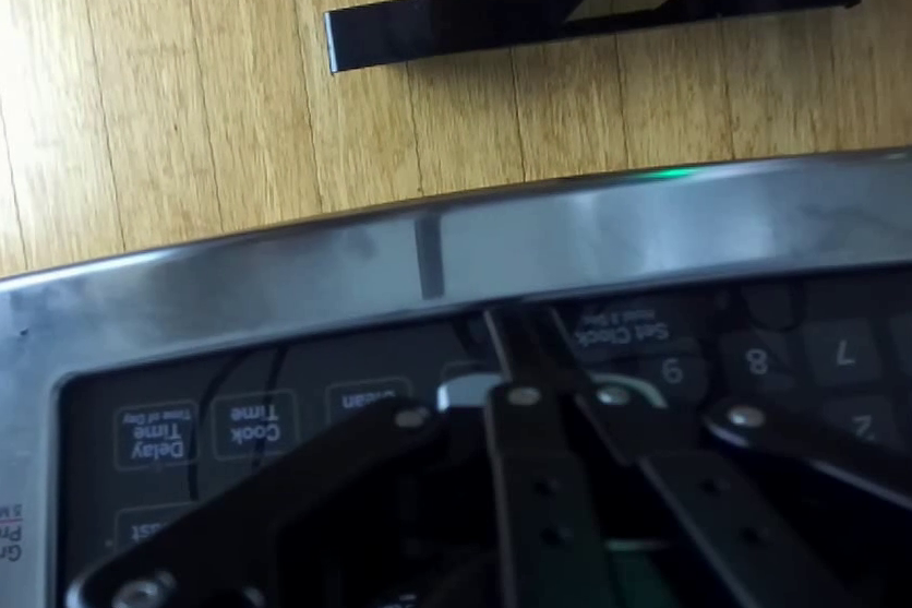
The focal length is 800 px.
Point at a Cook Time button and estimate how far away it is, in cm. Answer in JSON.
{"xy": [255, 417], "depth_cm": 18.2}
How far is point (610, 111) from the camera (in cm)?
105.5
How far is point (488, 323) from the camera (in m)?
0.16
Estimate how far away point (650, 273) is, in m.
0.18
